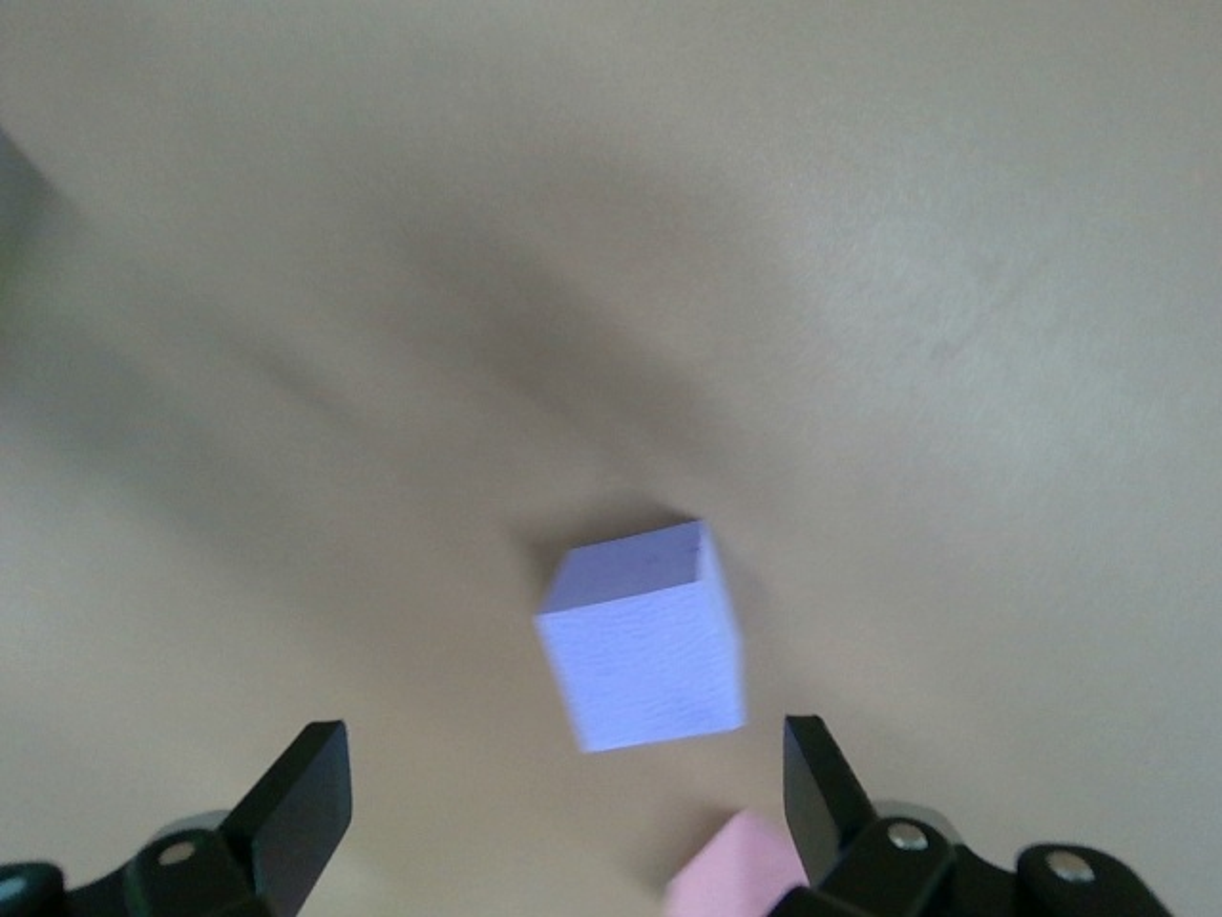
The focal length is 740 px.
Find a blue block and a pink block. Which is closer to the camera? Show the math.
Blue block: at (638, 635), depth ≈ 26.5 cm
Pink block: at (745, 870), depth ≈ 31.6 cm
Depths: 26.5 < 31.6
Answer: blue block
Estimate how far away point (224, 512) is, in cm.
33.8
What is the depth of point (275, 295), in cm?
30.3
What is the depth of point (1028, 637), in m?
0.30
